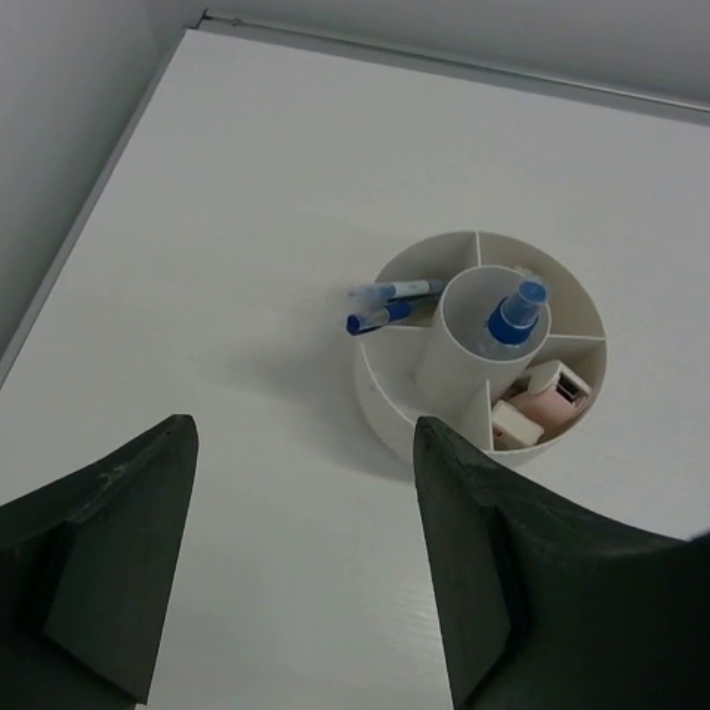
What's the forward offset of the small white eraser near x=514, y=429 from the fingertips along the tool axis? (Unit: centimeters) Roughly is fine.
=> approx. 10 centimeters
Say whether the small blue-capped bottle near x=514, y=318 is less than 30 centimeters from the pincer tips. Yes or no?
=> yes
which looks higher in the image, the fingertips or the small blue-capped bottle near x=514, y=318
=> the small blue-capped bottle near x=514, y=318
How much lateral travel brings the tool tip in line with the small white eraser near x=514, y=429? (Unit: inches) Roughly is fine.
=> 4 inches right
